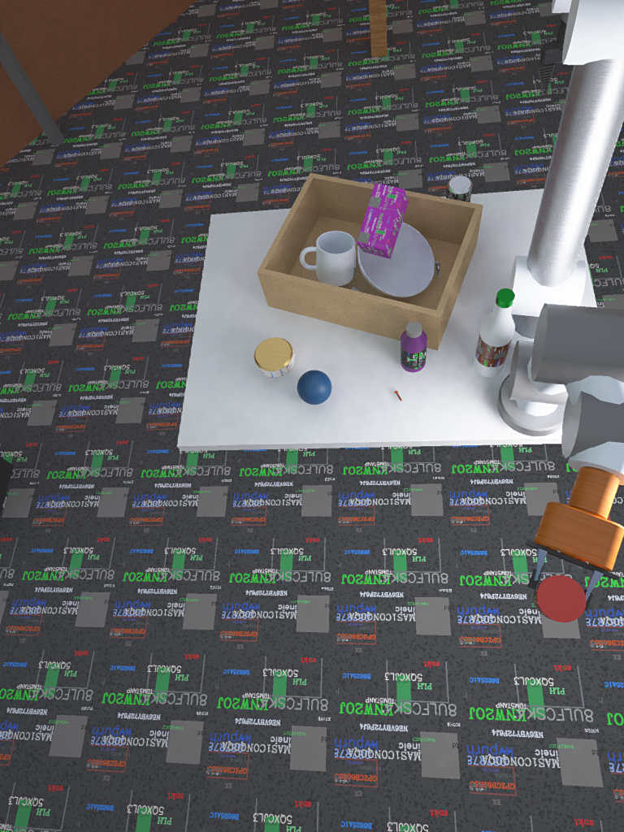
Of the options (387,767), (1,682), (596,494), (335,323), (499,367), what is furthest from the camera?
(1,682)

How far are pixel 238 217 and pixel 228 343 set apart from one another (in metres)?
0.379

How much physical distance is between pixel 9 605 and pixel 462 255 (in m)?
1.886

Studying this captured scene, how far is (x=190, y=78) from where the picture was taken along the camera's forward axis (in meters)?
3.221

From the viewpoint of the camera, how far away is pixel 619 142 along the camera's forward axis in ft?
8.508

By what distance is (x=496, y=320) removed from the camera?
3.443ft

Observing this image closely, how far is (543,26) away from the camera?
9.861ft

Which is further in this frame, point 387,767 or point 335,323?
point 387,767

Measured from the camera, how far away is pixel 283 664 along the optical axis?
1.841 metres

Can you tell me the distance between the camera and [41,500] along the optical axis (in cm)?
220.9

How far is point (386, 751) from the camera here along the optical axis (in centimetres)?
169.9

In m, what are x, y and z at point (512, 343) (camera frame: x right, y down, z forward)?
(0.404, -0.147, 1.185)

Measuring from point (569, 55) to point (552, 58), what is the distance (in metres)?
0.521

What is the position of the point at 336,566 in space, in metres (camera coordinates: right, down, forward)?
(0.082, 0.501, 1.951)

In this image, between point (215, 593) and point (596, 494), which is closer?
point (596, 494)

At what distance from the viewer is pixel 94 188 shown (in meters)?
2.936

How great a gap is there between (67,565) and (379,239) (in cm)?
160.6

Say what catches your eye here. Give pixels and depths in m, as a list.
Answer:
- bottle [560, 599]: 0.701 m
- bowl [401, 266]: 1.332 m
